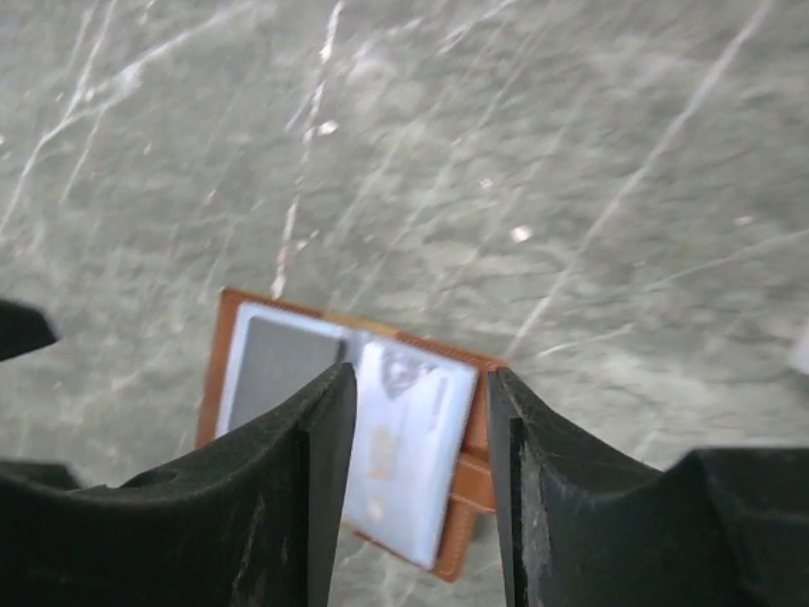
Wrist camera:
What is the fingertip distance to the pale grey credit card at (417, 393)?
108 mm.

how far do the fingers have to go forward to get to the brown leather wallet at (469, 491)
11 mm.

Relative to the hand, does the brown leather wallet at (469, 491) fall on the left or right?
Right.

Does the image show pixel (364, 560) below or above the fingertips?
Below.

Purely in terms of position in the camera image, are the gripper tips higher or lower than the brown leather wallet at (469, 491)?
Higher.

